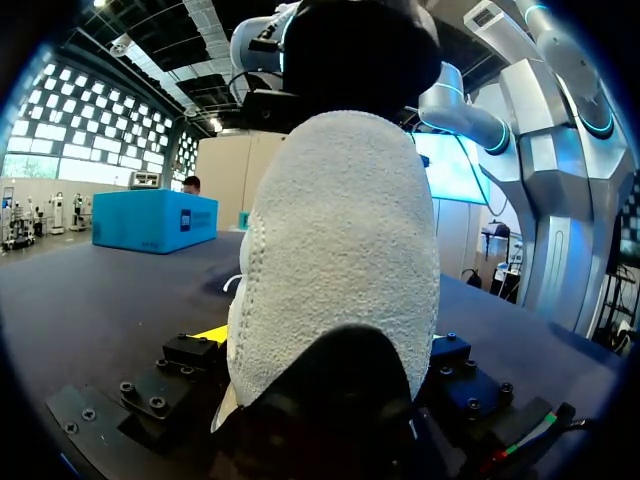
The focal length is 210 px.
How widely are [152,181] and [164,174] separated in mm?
2572

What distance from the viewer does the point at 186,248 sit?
466mm

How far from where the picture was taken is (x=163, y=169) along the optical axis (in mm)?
4464

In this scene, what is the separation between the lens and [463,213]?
2.231 meters

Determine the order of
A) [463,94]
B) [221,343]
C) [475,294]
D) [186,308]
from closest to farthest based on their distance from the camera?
[221,343], [186,308], [475,294], [463,94]

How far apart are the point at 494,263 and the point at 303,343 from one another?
3079 millimetres

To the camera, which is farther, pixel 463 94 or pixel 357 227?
pixel 463 94

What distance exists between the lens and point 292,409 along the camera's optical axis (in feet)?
0.130

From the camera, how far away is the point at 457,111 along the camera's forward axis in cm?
35.1

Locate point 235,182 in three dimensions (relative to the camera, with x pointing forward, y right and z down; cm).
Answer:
(229.8, -98.4, -73.9)

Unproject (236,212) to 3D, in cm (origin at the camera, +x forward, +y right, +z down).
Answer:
(233.5, -96.2, -38.0)

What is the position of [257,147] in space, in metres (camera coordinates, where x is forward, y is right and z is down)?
(2.252, -0.724, -1.156)

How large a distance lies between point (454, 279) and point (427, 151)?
5.900 feet

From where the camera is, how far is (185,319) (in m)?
0.156

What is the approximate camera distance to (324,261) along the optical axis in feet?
0.167

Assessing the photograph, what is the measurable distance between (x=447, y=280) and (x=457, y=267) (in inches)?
98.57

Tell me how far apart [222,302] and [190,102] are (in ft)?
22.119

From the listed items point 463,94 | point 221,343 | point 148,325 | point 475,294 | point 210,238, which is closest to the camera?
point 221,343

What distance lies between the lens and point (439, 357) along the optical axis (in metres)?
0.062

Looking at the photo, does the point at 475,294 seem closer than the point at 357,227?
No

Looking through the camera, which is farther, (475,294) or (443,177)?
(443,177)

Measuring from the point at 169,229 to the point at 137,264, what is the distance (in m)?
0.134

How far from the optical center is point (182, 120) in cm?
459.3
